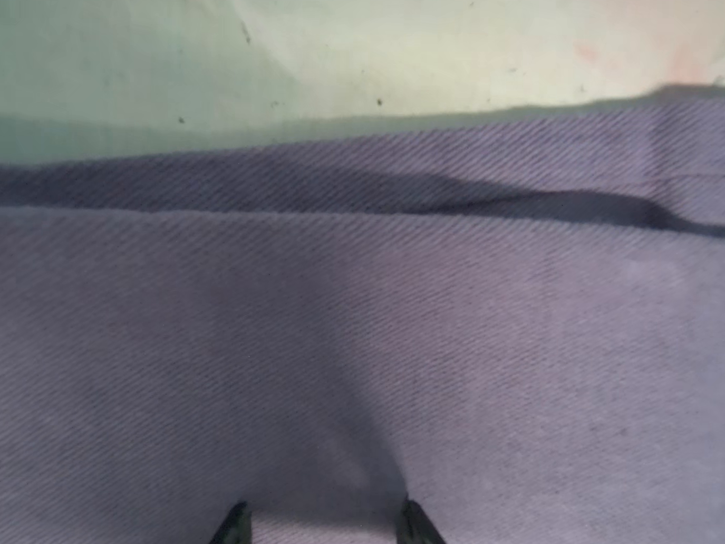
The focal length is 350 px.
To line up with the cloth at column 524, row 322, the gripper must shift right.
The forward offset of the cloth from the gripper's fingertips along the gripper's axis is sixteen millimetres.
